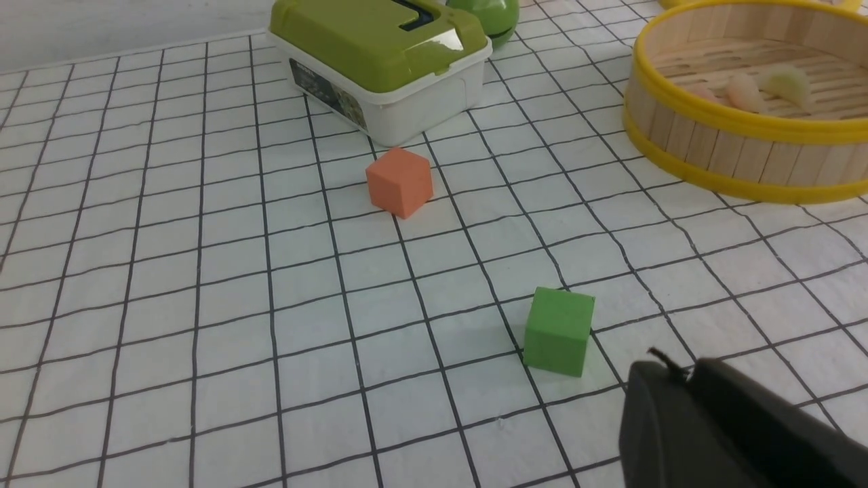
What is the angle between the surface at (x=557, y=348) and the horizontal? 87°
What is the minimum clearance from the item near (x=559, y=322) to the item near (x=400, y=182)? 14 cm
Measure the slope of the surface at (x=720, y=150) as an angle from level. 90°
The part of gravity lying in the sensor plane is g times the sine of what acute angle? 47°
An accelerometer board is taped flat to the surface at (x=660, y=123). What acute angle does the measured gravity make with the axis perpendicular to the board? 89°
